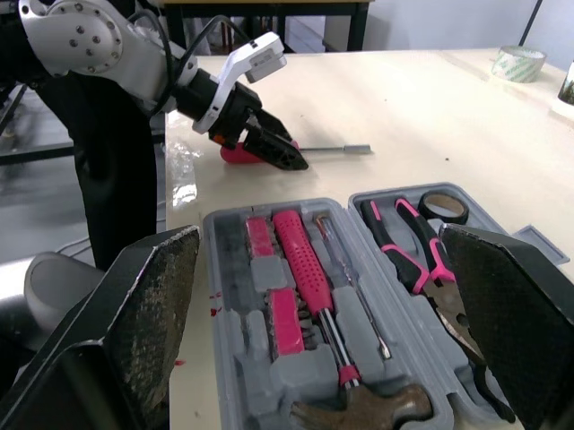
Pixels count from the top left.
Prompt: Would a 1.3 inches slot accommodate the tape roll at column 518, row 63 widthwise? Format: JSON
Response: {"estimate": false}

Prompt: The tape roll at column 518, row 63 or the tool case: which one is farther away from the camera? Format: JSON
Response: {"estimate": "tape roll"}

